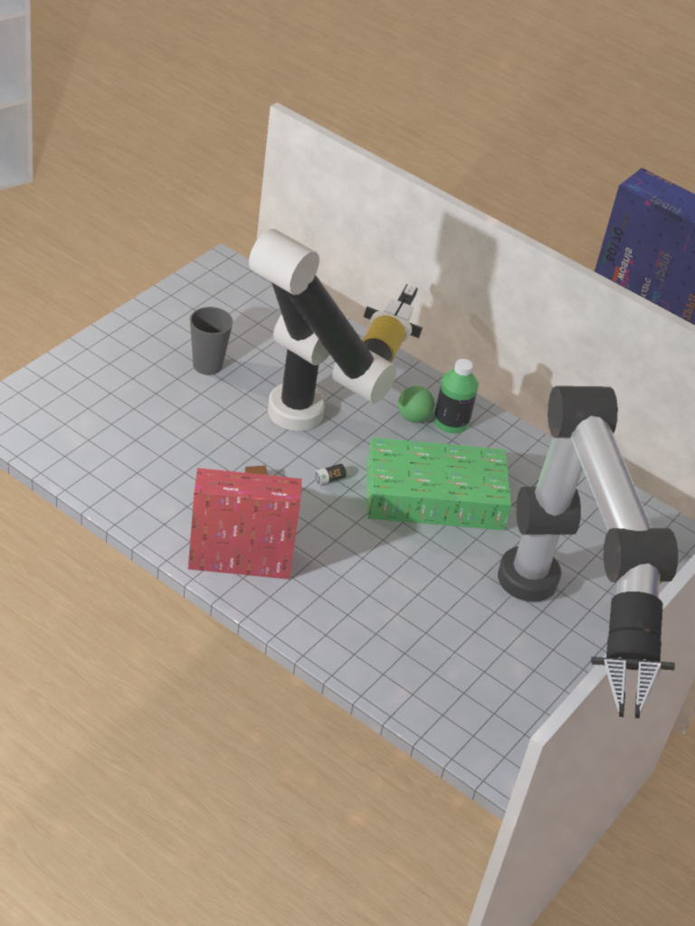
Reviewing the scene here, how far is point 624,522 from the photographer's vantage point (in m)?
2.267

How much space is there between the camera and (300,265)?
2.519m

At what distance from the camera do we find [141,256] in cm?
424.5

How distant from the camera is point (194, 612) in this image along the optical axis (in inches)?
133.51

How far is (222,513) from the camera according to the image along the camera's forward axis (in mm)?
2493

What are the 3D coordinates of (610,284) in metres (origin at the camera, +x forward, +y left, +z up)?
(2.847, -0.467, 0.317)

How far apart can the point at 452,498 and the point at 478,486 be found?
2.27 inches

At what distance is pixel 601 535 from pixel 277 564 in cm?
58.0

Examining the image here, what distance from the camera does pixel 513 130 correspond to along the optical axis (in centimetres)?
492.0

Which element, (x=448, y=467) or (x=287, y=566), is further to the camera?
(x=448, y=467)

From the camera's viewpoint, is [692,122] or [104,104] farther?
[692,122]

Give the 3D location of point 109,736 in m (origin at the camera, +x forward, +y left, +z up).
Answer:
(3.140, 0.465, -0.536)

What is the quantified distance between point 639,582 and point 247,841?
112.4 centimetres

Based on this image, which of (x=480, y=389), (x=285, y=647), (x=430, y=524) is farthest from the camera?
(x=480, y=389)

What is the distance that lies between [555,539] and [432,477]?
0.267 metres

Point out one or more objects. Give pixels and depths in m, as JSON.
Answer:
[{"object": "box", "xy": [438, 484], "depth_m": 2.708}, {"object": "battery", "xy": [329, 474], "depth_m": 2.750}]

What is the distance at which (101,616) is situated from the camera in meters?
3.353

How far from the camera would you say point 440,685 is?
247.8cm
